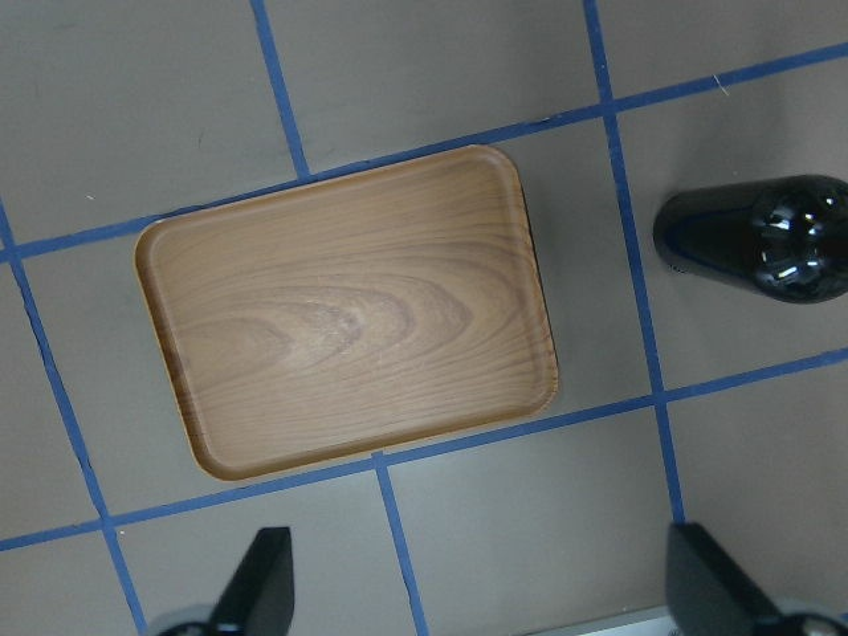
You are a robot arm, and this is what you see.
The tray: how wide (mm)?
About 311mm.

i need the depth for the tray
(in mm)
About 496mm.

